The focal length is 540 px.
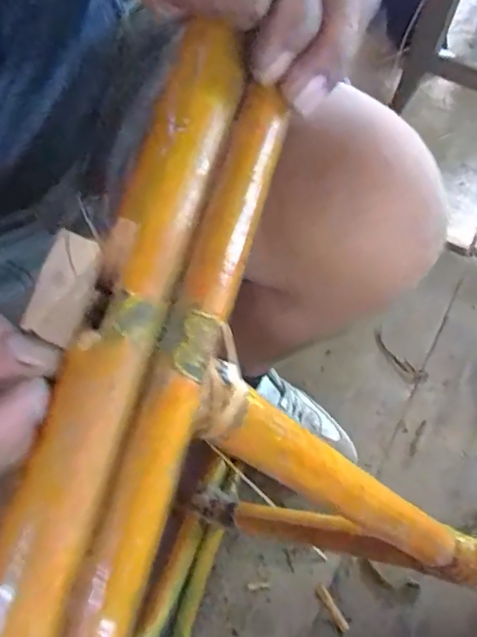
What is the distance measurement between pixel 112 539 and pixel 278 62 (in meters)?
0.167

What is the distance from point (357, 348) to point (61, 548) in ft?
2.146

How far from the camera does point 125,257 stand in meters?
0.183

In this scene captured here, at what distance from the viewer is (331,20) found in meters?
0.189

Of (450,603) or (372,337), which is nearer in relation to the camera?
(450,603)

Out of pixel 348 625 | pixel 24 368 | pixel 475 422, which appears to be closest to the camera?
pixel 24 368

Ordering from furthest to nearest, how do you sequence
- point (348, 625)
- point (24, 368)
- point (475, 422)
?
point (475, 422) > point (348, 625) > point (24, 368)

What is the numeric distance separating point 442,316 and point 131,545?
2.394 feet

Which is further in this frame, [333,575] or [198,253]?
[333,575]

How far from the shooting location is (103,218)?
0.364m

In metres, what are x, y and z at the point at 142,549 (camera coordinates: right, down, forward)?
(-0.030, 0.073, 0.166)

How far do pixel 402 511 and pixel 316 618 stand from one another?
36.3cm

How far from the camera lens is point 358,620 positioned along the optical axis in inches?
22.78

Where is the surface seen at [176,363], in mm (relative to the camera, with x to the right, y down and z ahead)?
(-20, 15, 174)

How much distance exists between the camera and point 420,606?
0.585 metres

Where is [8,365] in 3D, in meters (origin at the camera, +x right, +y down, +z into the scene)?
(-0.073, 0.015, 0.171)

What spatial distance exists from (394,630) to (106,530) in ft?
1.774

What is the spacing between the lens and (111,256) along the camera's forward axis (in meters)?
0.186

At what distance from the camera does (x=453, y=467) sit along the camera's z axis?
681mm

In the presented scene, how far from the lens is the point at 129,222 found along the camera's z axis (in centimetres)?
18.5

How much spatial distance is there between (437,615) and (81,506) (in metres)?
0.570

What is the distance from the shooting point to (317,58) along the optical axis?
19.1 centimetres

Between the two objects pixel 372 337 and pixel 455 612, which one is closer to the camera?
pixel 455 612
